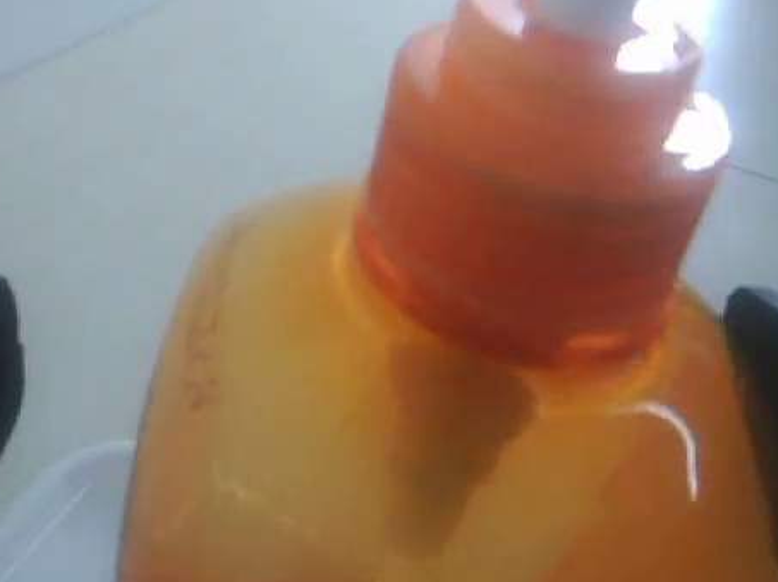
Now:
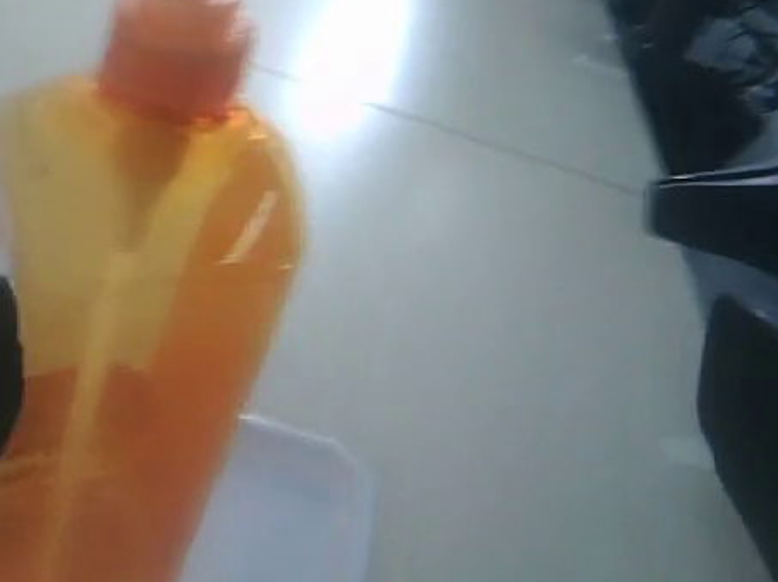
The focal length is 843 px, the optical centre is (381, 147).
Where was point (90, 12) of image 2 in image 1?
[362, 44]
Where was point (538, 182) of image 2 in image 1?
out of view
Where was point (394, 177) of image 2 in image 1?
[744, 264]
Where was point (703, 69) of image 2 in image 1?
out of view
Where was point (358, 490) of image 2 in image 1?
out of view
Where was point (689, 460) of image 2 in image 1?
out of view
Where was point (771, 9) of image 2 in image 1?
out of view
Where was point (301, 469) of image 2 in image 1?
out of view
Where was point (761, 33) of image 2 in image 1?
out of view
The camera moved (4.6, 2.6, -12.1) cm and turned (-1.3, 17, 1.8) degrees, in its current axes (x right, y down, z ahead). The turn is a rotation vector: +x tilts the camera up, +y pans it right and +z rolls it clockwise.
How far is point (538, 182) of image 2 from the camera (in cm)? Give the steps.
In image 1: out of view, so can't triangulate
Depth by eye ≈ 67.3 cm
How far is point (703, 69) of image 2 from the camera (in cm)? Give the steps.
In image 1: out of view, so can't triangulate
Depth by eye ≈ 91.1 cm
